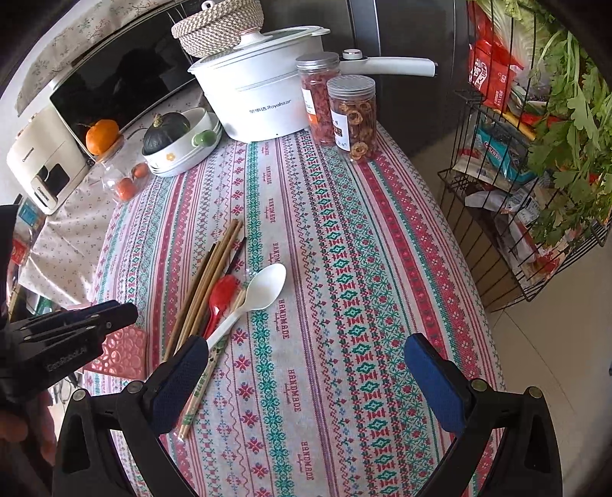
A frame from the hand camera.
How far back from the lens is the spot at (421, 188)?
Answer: Measured from the camera, the spot at (421, 188) is 26.4 centimeters away.
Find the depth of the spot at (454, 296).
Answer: From the lens, the spot at (454, 296) is about 19.4 centimeters away.
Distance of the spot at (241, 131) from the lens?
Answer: From where the picture was taken, the spot at (241, 131) is about 33.9 centimeters away.
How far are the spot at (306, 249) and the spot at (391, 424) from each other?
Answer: Straight-line distance, the spot at (306, 249) to the spot at (391, 424): 19.5 centimeters.
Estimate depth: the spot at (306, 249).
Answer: In this image, the depth of the spot at (306, 249) is roughly 25.6 centimeters.
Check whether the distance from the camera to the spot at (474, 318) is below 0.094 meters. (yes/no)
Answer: No.
